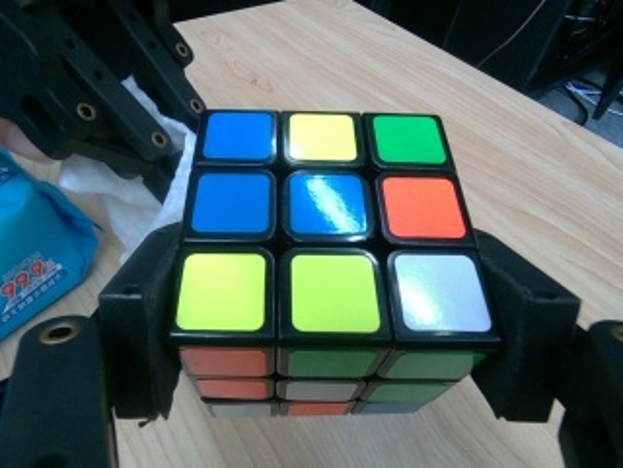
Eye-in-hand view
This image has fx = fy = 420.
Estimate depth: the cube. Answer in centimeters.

7.2

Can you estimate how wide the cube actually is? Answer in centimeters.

4.9

